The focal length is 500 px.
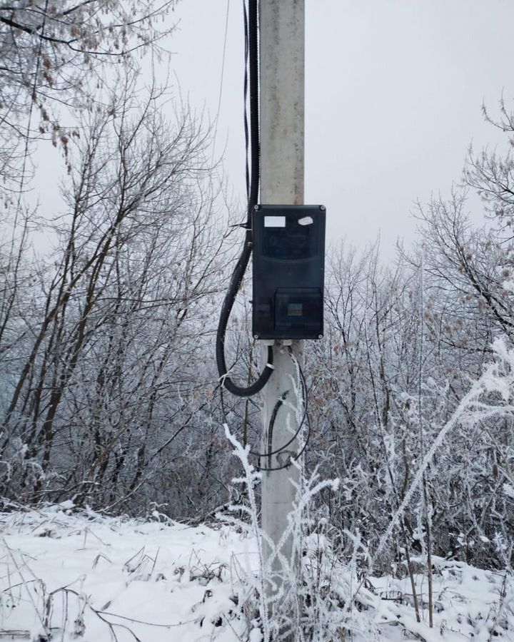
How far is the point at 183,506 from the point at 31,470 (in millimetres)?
4877

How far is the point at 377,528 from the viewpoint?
4664 mm

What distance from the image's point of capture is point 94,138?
7480mm

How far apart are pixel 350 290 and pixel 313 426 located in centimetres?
524

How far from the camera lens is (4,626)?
5.86 ft

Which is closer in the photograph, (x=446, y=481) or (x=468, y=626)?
(x=468, y=626)

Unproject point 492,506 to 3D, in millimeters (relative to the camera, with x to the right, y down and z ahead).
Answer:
(1757, 1389, 3703)

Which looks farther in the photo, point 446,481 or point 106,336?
point 106,336

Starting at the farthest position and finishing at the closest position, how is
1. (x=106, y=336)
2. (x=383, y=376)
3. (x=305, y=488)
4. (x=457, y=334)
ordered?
(x=457, y=334) > (x=106, y=336) > (x=383, y=376) > (x=305, y=488)

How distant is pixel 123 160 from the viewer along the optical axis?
7.67 m

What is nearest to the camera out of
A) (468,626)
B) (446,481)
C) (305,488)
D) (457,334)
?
(305,488)

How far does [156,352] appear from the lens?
7988mm

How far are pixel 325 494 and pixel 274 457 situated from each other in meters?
3.60

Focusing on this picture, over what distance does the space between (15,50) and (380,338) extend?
20.3 feet

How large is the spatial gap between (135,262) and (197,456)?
12.5ft

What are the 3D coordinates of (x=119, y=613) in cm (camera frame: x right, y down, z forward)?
(-54, 114, 193)

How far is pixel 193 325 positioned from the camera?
847cm

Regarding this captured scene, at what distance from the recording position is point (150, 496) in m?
10.4

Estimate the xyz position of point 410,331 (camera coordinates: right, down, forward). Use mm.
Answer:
(2524, 171, 8172)

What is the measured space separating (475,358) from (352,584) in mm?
7237

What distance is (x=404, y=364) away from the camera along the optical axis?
778 centimetres

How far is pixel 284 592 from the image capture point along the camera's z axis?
164 cm

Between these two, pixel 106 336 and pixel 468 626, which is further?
pixel 106 336
